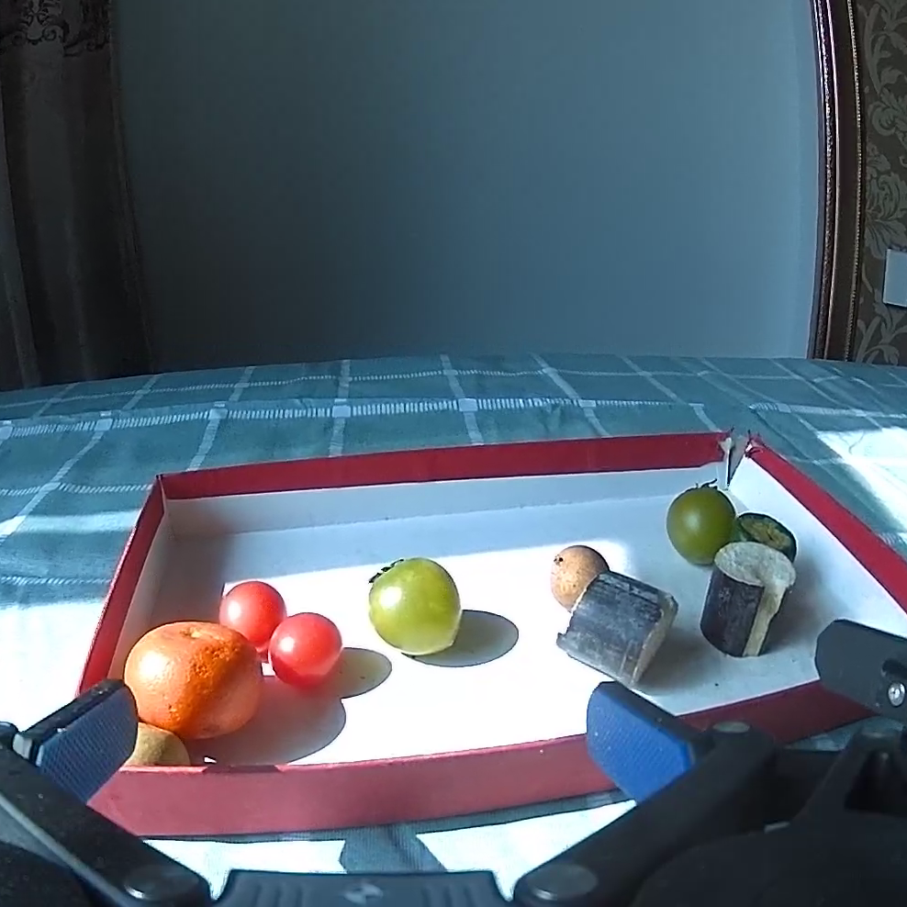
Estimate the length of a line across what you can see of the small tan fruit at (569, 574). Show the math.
Real size ≈ 2.4 cm
Endpoints: (552, 594), (592, 548)
Size in the image = √((592 − 552)² + (594 − 548)²) = 61 px
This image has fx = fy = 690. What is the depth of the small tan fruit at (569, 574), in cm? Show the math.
Distance = focal length × real size / size in the image = 690 × 2.4 / 61 = 27.1 cm
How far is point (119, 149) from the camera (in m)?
1.109
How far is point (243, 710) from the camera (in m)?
0.204
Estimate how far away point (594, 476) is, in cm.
34.5
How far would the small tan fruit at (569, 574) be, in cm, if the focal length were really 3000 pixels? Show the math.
Distance = focal length × real size / size in the image = 3000 × 2.4 / 61 = 118.0 cm
